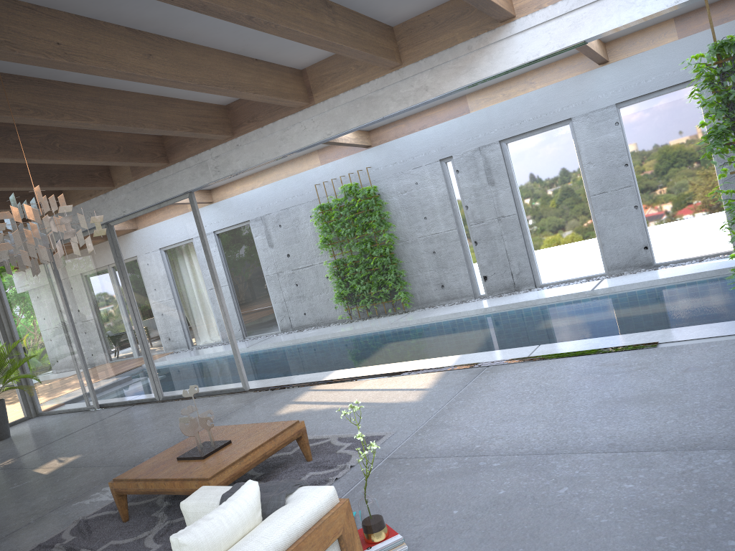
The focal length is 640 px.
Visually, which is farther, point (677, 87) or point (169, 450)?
point (677, 87)

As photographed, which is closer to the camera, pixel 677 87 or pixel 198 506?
pixel 198 506

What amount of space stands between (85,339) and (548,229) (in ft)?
25.0

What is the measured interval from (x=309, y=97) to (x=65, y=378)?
22.1 feet

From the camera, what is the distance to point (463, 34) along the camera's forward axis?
232 inches

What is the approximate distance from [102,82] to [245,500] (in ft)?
15.3

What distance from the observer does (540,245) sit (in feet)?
34.0

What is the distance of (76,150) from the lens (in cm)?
711

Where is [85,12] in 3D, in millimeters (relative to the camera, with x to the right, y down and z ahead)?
(-2059, -1922, 4652)

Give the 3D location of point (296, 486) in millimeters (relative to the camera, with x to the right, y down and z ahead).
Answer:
(-354, 1045, 3159)

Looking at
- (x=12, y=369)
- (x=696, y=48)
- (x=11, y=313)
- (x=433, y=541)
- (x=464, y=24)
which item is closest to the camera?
(x=433, y=541)

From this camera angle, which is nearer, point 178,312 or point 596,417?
point 596,417

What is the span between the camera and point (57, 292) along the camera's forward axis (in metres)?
10.2

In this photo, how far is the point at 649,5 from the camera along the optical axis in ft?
16.7

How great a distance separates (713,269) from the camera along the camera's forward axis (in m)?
8.20

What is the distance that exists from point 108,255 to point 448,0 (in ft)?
20.4

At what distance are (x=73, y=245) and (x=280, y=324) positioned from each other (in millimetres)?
9482

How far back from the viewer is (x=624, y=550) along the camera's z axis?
2.82m

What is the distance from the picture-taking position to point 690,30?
8702mm

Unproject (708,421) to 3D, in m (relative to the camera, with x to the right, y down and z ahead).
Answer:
(2.08, 0.89, 3.88)

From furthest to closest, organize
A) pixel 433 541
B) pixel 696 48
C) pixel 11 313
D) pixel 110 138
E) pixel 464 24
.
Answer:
pixel 11 313 → pixel 696 48 → pixel 110 138 → pixel 464 24 → pixel 433 541

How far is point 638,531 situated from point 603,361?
287 centimetres

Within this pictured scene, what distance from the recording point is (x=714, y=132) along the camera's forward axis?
496 centimetres
